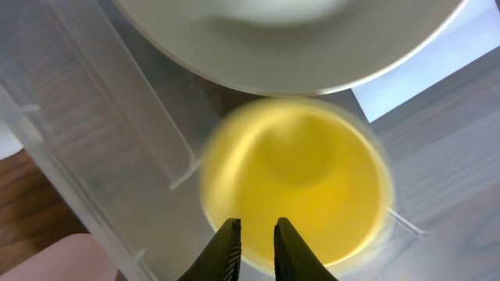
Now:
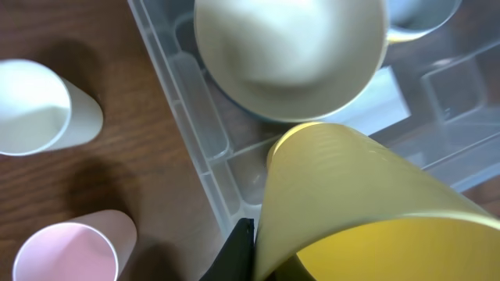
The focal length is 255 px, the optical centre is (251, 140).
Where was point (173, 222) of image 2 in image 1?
[161, 238]
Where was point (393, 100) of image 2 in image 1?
[481, 16]
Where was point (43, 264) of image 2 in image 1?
out of view
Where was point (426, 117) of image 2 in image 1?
out of view
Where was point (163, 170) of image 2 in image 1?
[134, 174]
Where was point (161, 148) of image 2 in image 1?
[124, 144]
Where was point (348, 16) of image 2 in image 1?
out of view
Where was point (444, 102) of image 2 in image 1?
out of view
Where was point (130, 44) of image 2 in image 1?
out of view
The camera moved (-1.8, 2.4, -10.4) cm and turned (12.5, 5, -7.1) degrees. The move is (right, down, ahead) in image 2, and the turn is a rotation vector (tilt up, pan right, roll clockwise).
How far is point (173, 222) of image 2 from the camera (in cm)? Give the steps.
Match in image 1: (161, 238)
Lens distortion: small
Corrected for the turn = (161, 238) rotated by (-12.5, -5, 7.1) degrees = (105, 299)
Disparity in y = 299 - 222 = 77 px
Pixels from centre = 299 - 140 = 159 px
Depth = (focal length × move down - pixels from centre × move ahead) / disparity = (255 × 2.4 - 159 × (-10.4)) / 77 = (612 - (-1653.6)) / 77 = 2265.6 / 77 = 29.4 cm
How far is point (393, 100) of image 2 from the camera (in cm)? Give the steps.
Match in image 1: (481, 16)
Lens distortion: small
Corrected for the turn = (481, 16) rotated by (-12.5, -5, 7.1) degrees = (440, 108)
Disparity in x = 440 - 393 = 47 px
Pixels from centre = 440 - 251 = 189 px
Depth = (focal length × move right - pixels from centre × move ahead) / disparity = (255 × (-1.8) - 189 × (-10.4)) / 47 = (-459 - (-1965.6)) / 47 = 1506.6 / 47 = 32.1 cm
